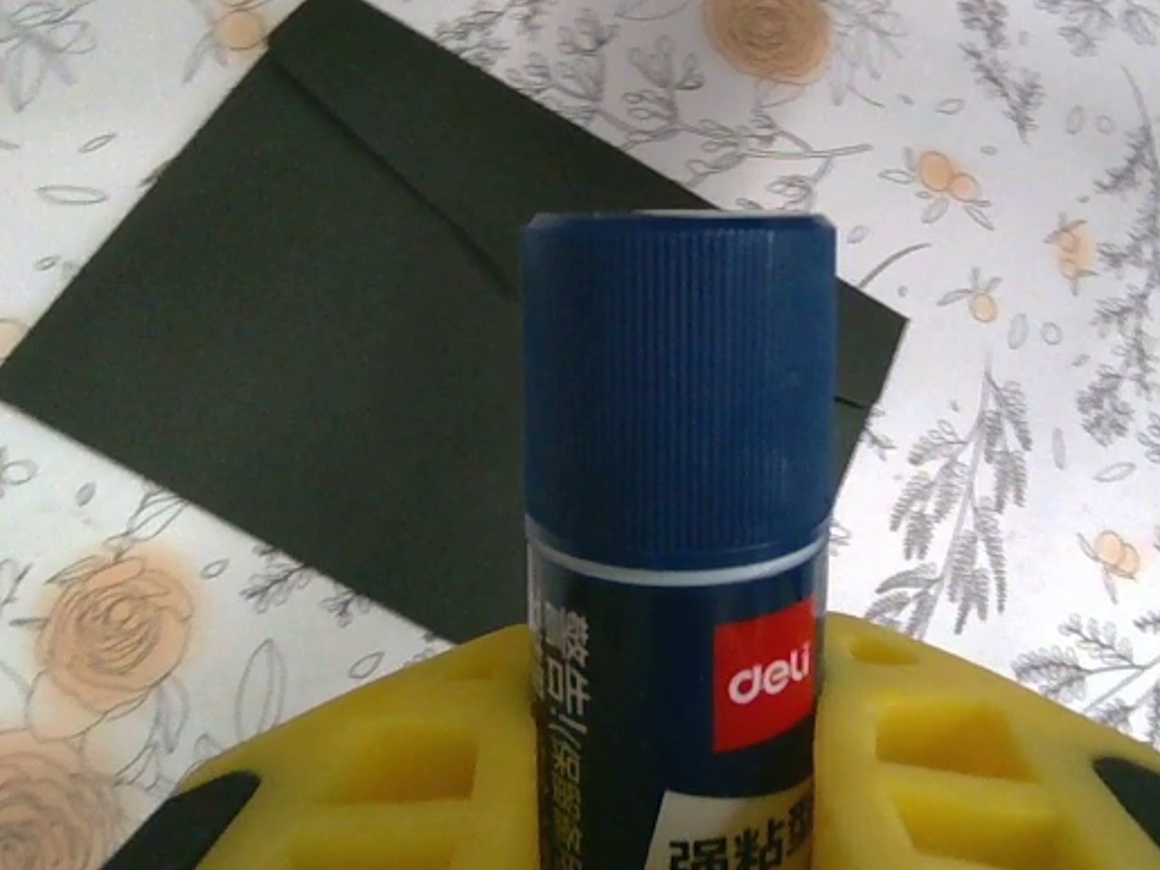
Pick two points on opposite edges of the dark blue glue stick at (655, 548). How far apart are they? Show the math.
True size: about 2.2 cm
Opposite edges: (530, 548), (825, 548)
Size in pixels = 825 - 530 = 295 px
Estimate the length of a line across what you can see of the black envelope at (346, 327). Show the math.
True size: about 12.3 cm
Opposite edges: (240, 526), (484, 73)
Size in pixels = sqrt((484 - 240)^2 + (526 - 73)^2) = 515 px
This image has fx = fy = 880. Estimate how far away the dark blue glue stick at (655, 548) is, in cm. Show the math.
Distance = focal length * true size / size in pixels = 880 * 2.2 / 295 = 6.6 cm
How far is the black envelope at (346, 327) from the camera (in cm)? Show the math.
Distance = focal length * true size / size in pixels = 880 * 12.3 / 515 = 21.0 cm
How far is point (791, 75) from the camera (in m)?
0.253
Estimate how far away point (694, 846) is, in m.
0.064
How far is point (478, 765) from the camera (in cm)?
6.5
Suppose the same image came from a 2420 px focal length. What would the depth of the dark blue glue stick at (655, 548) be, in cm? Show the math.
Distance = focal length * true size / size in pixels = 2420 * 2.2 / 295 = 18.0 cm
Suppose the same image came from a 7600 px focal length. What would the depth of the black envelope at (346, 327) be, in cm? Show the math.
Distance = focal length * true size / size in pixels = 7600 * 12.3 / 515 = 181.5 cm
